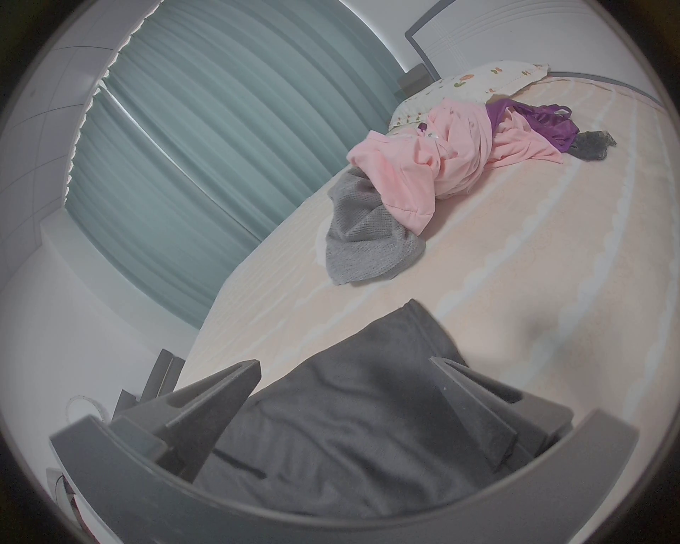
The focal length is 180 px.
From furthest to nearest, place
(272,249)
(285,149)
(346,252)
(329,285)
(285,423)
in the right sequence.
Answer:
1. (285,149)
2. (272,249)
3. (329,285)
4. (346,252)
5. (285,423)

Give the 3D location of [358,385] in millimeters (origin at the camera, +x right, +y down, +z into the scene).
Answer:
(15, 92, 136)

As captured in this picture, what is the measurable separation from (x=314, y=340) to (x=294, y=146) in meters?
1.343

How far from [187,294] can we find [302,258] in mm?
2065

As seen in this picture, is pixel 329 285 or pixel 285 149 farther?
pixel 285 149

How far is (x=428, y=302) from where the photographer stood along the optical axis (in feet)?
0.508

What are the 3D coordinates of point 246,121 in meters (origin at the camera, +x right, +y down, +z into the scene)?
(-0.638, -1.029, 0.946)

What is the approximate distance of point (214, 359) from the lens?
426mm

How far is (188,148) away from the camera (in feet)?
3.082

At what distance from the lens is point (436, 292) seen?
0.509 ft

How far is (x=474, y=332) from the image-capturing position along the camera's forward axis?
112 millimetres

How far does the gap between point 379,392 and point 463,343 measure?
0.235ft

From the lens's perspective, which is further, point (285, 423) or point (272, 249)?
point (272, 249)

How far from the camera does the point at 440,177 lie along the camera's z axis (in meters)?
0.165

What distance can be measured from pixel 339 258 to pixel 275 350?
17.1cm

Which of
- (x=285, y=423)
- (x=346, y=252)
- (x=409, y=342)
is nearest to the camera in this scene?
(x=409, y=342)

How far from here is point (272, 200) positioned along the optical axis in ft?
4.258

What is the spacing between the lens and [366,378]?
0.135 m

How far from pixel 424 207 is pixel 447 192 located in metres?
0.061

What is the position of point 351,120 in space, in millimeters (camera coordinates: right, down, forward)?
(82, -1070, 1063)

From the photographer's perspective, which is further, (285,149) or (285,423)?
(285,149)

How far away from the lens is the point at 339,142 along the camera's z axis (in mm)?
1140

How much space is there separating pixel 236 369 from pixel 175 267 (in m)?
2.131
